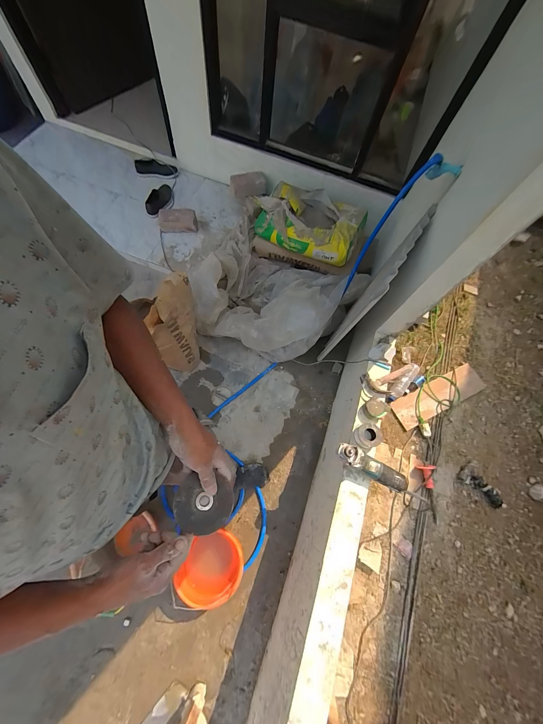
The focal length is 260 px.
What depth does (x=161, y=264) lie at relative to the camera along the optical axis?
4.791 ft

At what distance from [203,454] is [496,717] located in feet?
4.969

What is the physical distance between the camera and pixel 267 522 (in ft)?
3.652

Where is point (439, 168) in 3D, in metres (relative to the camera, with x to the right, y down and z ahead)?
(0.536, -0.616, 0.847)

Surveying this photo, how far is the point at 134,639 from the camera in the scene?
3.057 feet

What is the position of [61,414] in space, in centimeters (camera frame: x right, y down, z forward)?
(-16.7, 4.2, 20.0)

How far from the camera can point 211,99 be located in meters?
1.383

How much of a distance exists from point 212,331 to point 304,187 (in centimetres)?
104.3

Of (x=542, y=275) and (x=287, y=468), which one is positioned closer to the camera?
(x=287, y=468)

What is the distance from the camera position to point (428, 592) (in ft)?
3.380

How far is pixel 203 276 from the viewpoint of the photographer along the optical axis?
1208 millimetres

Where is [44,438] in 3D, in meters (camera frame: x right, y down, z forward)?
(-0.176, 0.059, 0.194)

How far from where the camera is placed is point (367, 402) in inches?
37.63

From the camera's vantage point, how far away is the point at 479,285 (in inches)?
66.23

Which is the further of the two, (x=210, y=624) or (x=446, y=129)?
(x=446, y=129)

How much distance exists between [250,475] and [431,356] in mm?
1160

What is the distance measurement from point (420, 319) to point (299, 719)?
5.414ft

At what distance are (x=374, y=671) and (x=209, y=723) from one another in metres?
0.612

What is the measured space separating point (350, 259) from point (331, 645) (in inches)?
62.23

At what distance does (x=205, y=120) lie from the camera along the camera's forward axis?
1.457 meters

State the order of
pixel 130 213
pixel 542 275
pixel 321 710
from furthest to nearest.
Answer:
pixel 542 275 > pixel 130 213 > pixel 321 710

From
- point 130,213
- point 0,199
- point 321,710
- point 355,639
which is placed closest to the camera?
point 0,199

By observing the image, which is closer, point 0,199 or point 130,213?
point 0,199
